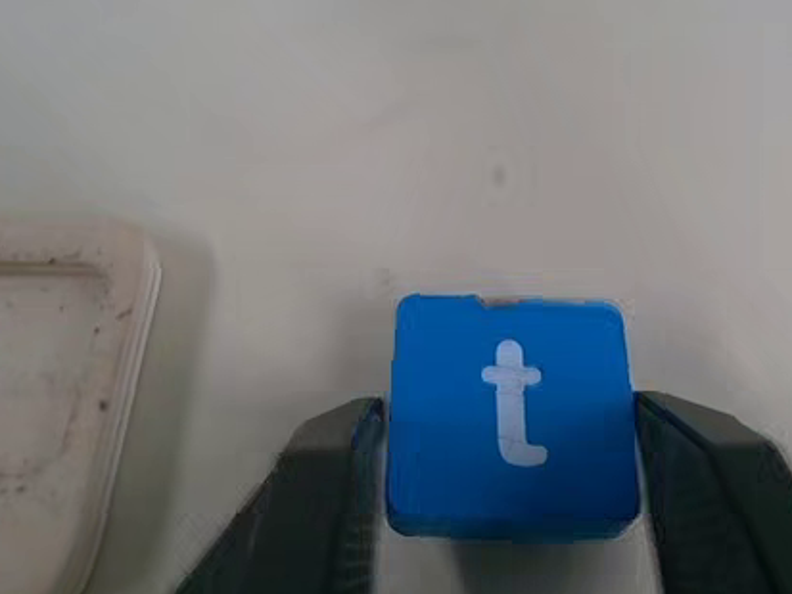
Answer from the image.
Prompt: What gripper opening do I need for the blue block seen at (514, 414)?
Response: 3.2 centimeters

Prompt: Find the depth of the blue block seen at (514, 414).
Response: 9.9 centimeters

